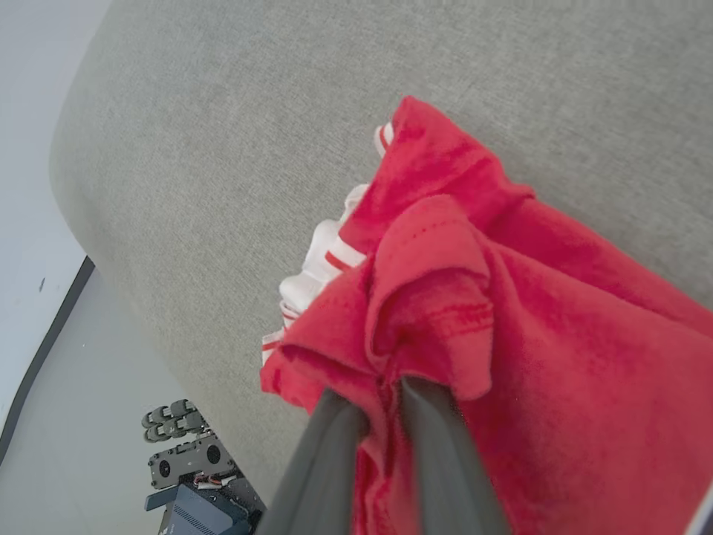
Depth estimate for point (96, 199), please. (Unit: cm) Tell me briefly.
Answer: Point (96, 199) has a depth from the camera of 34.2 centimeters.
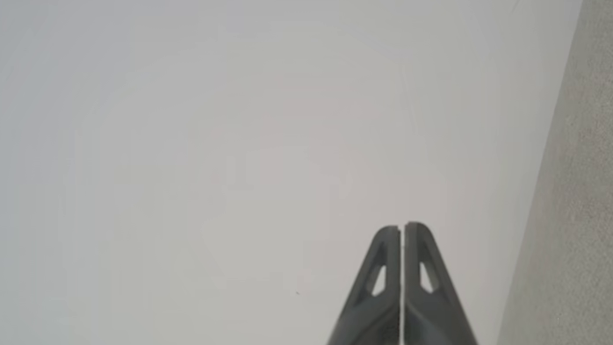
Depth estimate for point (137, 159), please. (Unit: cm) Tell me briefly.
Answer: Point (137, 159) has a depth from the camera of 66.2 centimeters.
